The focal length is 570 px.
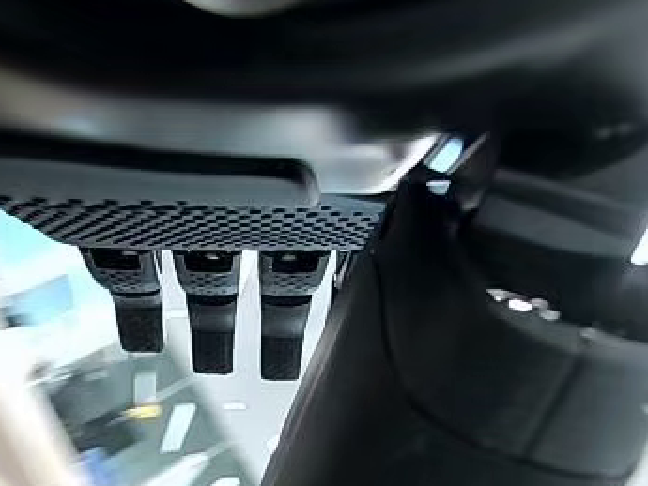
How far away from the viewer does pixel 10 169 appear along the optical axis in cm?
6.1

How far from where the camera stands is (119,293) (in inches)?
5.64

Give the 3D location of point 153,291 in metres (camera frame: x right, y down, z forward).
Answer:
(-0.045, 0.013, 0.147)

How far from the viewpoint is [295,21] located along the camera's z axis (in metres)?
0.048

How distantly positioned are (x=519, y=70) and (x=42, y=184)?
51 millimetres

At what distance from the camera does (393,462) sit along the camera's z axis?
0.058 metres

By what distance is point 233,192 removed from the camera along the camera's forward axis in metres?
0.068

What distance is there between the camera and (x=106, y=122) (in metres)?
0.054

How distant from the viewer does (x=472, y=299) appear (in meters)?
0.054

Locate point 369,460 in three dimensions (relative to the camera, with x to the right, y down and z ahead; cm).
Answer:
(0.5, 2.3, 5.9)

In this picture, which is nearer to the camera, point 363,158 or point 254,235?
point 363,158

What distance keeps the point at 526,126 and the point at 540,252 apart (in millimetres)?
11

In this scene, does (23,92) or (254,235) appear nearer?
(23,92)

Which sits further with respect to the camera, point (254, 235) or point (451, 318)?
point (254, 235)

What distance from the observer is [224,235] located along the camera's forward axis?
90mm

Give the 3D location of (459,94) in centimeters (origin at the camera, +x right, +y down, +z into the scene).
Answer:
(1.1, -1.2, 5.1)

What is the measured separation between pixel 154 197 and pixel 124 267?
0.068m

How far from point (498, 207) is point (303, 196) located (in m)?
0.022

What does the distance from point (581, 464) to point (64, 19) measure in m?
0.060

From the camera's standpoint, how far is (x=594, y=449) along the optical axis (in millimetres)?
56
